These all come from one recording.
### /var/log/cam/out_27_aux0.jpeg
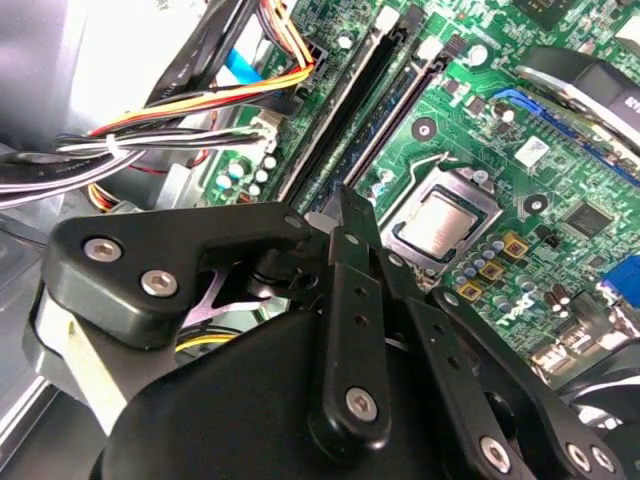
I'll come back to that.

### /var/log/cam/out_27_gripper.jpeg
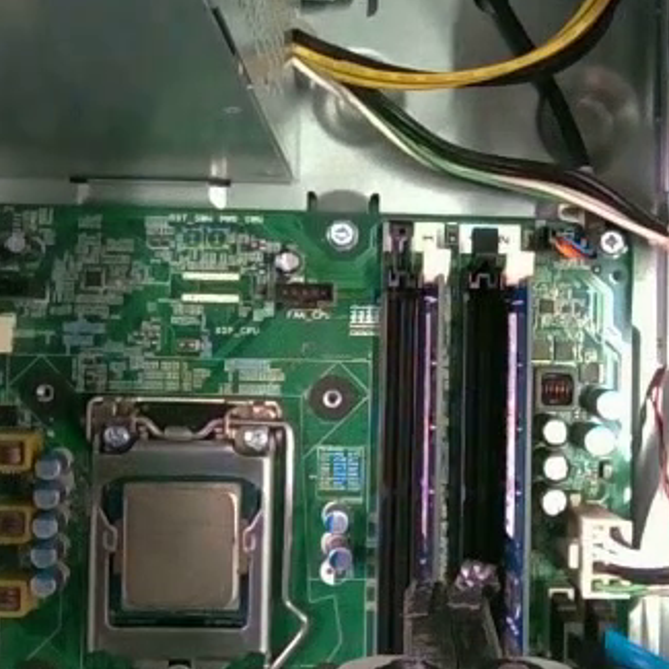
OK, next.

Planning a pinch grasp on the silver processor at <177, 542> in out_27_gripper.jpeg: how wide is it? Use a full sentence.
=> The width across the silver processor at <177, 542> in out_27_gripper.jpeg works out to 3.0 cm.
